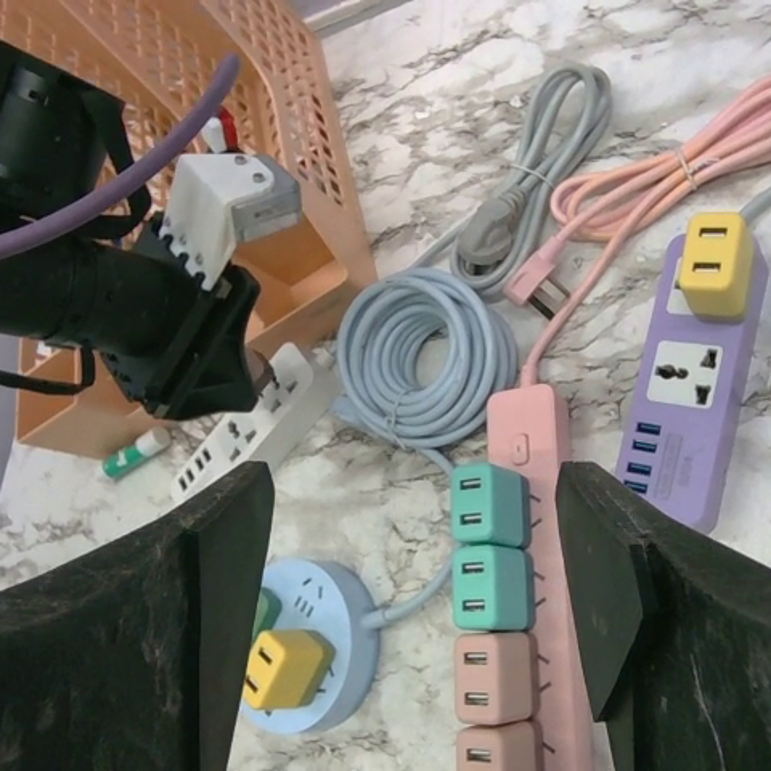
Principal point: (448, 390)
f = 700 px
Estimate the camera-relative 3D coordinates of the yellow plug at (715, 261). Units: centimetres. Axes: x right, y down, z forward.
[12.4, -6.0, 32.3]
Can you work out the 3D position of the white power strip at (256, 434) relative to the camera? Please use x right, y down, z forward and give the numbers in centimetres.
[-14.2, 3.3, 51.5]
